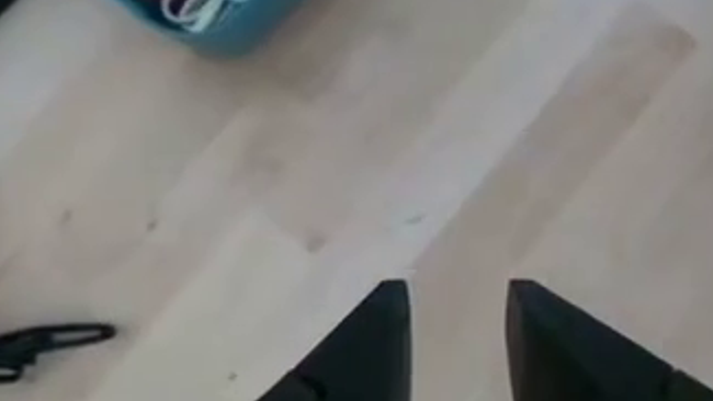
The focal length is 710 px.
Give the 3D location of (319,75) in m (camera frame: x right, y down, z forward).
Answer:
(-0.022, -0.077, 0.438)

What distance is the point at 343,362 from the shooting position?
77 mm

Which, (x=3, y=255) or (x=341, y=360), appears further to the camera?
(x=3, y=255)

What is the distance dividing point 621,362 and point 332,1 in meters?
0.40

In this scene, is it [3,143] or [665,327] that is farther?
[3,143]

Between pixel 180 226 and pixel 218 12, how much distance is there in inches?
5.08

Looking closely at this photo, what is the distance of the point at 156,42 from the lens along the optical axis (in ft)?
1.47

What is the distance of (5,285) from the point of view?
0.43 meters

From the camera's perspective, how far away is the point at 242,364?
1.367ft

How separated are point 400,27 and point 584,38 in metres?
0.11

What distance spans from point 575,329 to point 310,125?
35.8 centimetres

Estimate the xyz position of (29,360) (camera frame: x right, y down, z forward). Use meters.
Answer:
(-0.183, 0.089, 0.407)

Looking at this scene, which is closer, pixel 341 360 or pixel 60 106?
pixel 341 360

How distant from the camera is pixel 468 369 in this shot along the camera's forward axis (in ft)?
1.33

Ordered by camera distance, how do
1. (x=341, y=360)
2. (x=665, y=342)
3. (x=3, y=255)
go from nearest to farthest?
(x=341, y=360) → (x=665, y=342) → (x=3, y=255)

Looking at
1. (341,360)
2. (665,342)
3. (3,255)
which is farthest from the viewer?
(3,255)

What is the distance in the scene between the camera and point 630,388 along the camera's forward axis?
0.07 m

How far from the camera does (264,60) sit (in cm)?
44.2

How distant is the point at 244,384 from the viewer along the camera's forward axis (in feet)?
1.36

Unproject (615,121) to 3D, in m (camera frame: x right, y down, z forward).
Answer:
(0.156, -0.048, 0.420)

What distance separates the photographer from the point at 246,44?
0.42 metres

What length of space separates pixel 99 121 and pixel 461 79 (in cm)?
22.5
